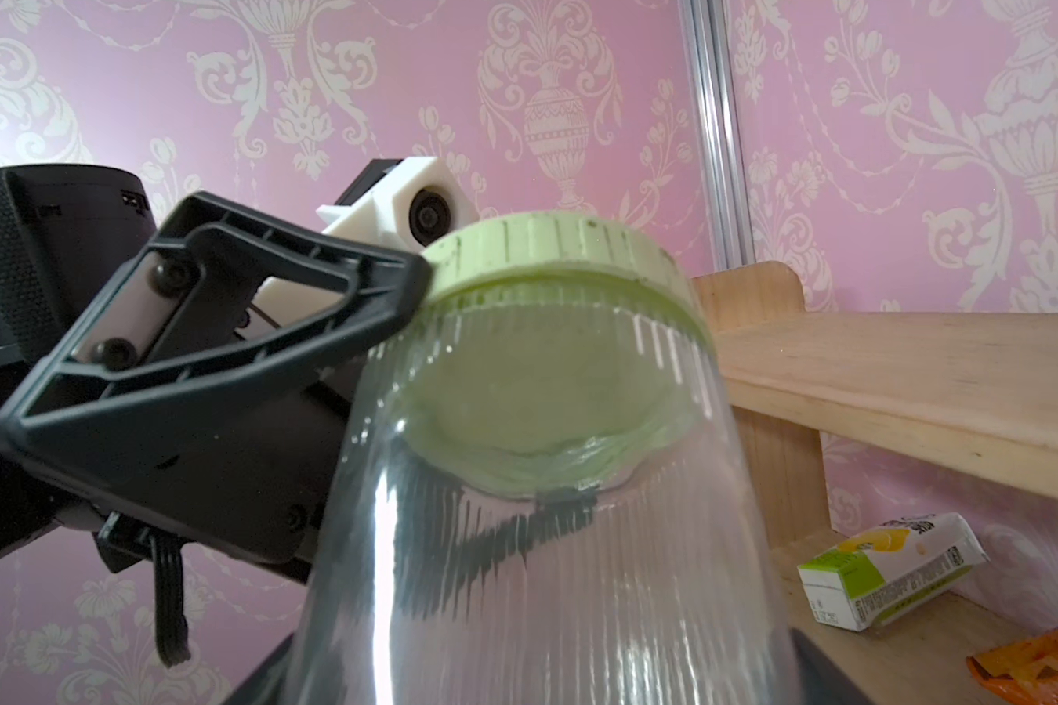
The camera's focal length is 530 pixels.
> From end to end, how long is the small carton at (900,561)? In m, please.
Roughly 0.147 m
